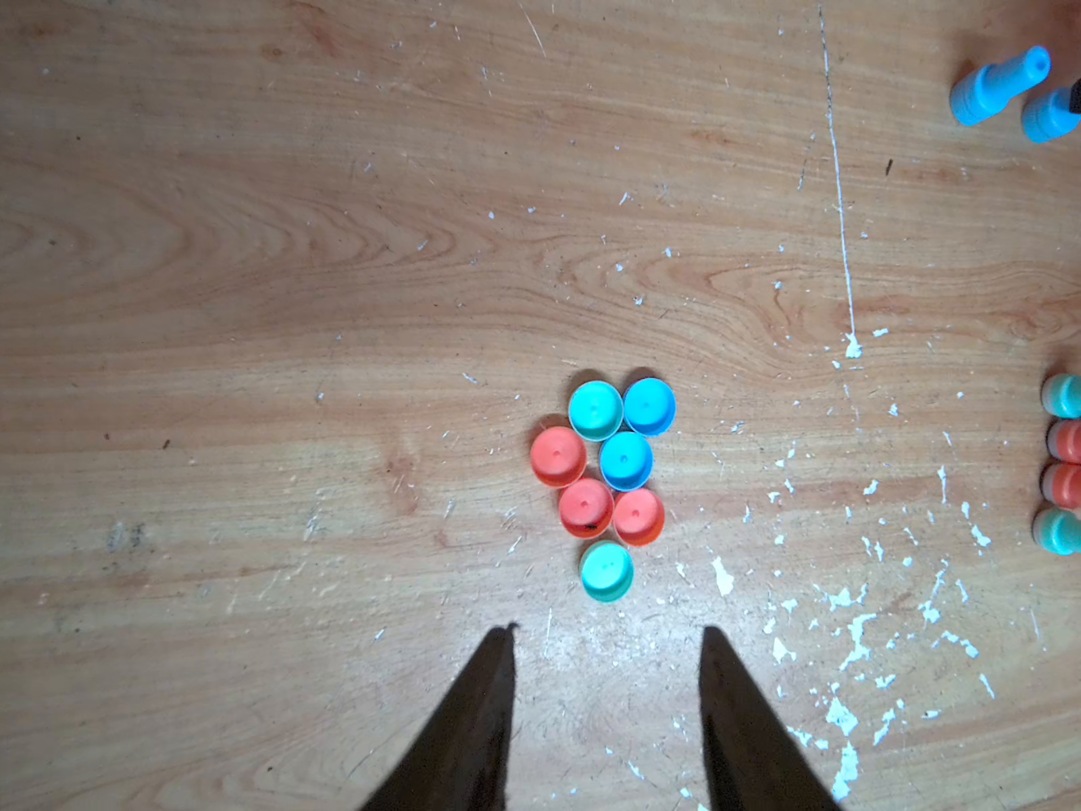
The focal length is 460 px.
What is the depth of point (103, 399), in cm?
17.4
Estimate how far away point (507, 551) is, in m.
0.21
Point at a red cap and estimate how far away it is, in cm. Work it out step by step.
Location: (637, 513)
Edge pixels: (613, 517), (664, 517)
Size in the image = 664 - 613 = 51 px
True size ~ 2.6 cm
Distance = focal length * true size / size in the image = 460 * 2.6 / 51 = 23.5 cm
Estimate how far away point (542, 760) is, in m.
0.22
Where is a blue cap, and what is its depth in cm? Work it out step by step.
Location: (650, 398)
Edge pixels: (649, 378), (649, 436)
Size in the image = 436 - 378 = 58 px
True size ~ 2.7 cm
Distance = focal length * true size / size in the image = 460 * 2.7 / 58 = 21.4 cm
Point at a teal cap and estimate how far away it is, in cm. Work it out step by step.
Location: (605, 561)
Edge pixels: (607, 541), (607, 602)
Size in the image = 602 - 541 = 61 px
True size ~ 2.9 cm
Distance = focal length * true size / size in the image = 460 * 2.9 / 61 = 21.9 cm
